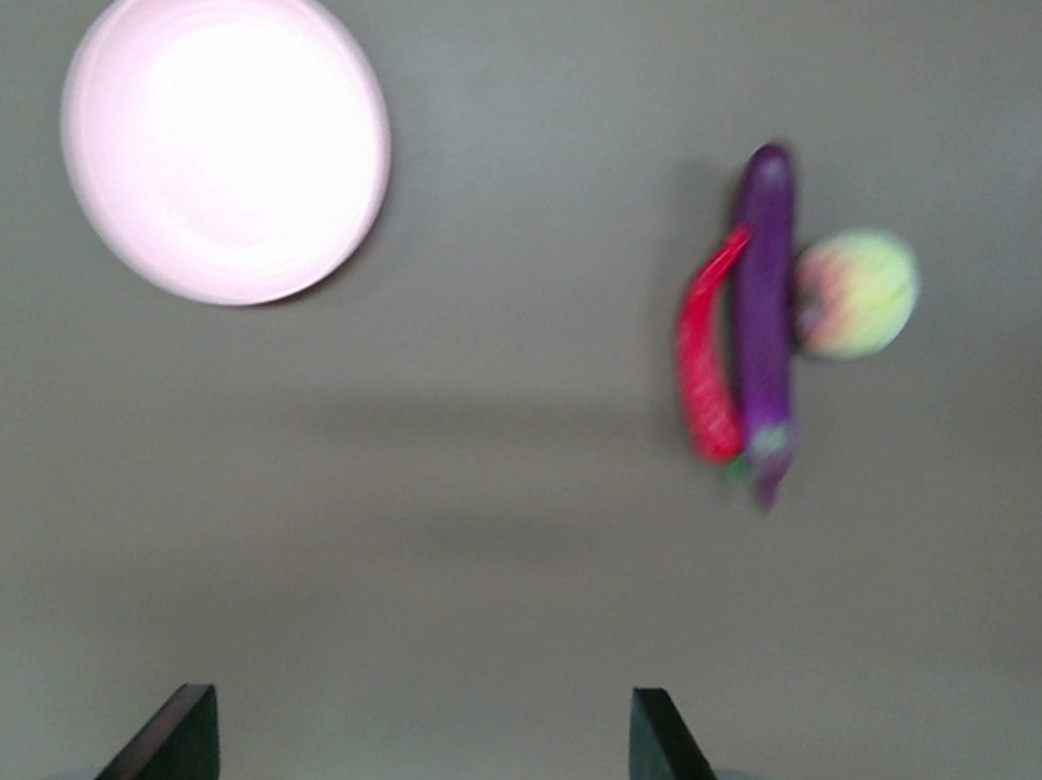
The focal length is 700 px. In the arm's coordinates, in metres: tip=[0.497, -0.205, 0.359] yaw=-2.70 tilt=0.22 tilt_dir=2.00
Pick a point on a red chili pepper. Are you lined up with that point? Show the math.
Red chili pepper: at (707, 399)
Where the gripper would land: (456, 374)
Error right in the image ~ 0.175 m
Error up in the image ~ -0.016 m
Image right, in the arm's axes = (cos(yaw), sin(yaw)) = (cos(-2.70), sin(-2.70)) = (-0.904, -0.427)
Image up, in the arm's axes = (-sin(yaw), cos(yaw)) = (0.427, -0.904)
Move = error right * image right + error up * image up = 0.175 * (-0.904, -0.427) + (-0.016) * (0.427, -0.904) = (-0.165, -0.060) m
Goal = tip + move = (0.497, -0.205) + (-0.165, -0.060) = (0.332, -0.265) m
Length of the move = sqrt((-0.165)**2 + (-0.060)**2) = 0.176 m
Lined up (within 0.02 m)? 0.176 >= 0.02, so no
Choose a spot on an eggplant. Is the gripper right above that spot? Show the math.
Eggplant: at (759, 290)
Where the gripper would land: (456, 374)
Error right in the image ~ 0.200 m
Error up in the image ~ 0.059 m
Image right, in the arm's axes = (cos(yaw), sin(yaw)) = (cos(-2.70), sin(-2.70)) = (-0.904, -0.427)
Image up, in the arm's axes = (-sin(yaw), cos(yaw)) = (0.427, -0.904)
Move = error right * image right + error up * image up = 0.200 * (-0.904, -0.427) + 0.059 * (0.427, -0.904) = (-0.156, -0.139) m
Goal = tip + move = (0.497, -0.205) + (-0.156, -0.139) = (0.341, -0.344) m
Length of the move = sqrt((-0.156)**2 + (-0.139)**2) = 0.209 m
Lined up (within 0.02 m)? 0.209 >= 0.02, so no
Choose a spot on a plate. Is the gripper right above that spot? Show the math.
Plate: at (226, 125)
Where the gripper would land: (456, 374)
Error right in the image ~ -0.146 m
Error up in the image ~ 0.169 m
Image right, in the arm's axes = (cos(yaw), sin(yaw)) = (cos(-2.70), sin(-2.70)) = (-0.904, -0.427)
Image up, in the arm's axes = (-sin(yaw), cos(yaw)) = (0.427, -0.904)
Move = error right * image right + error up * image up = -0.146 * (-0.904, -0.427) + 0.169 * (0.427, -0.904) = (0.204, -0.090) m
Goal = tip + move = (0.497, -0.205) + (0.204, -0.090) = (0.701, -0.295) m
Length of the move = sqrt(0.204**2 + (-0.090)**2) = 0.223 m
Lined up (within 0.02 m)? 0.223 >= 0.02, so no
